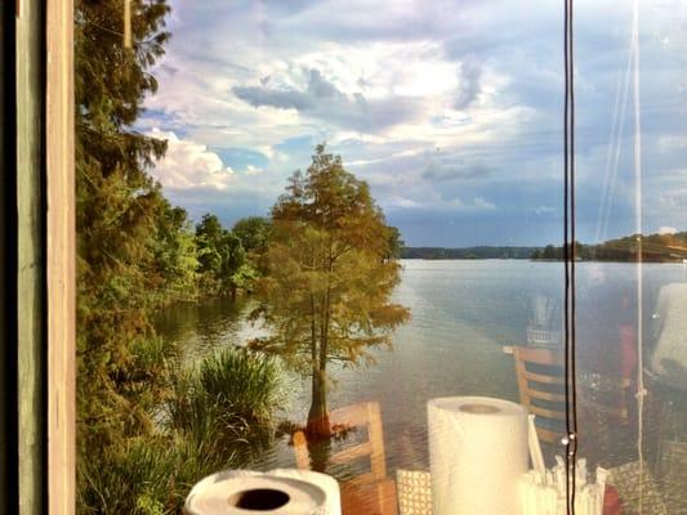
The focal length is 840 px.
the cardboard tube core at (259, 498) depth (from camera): 59.9 cm
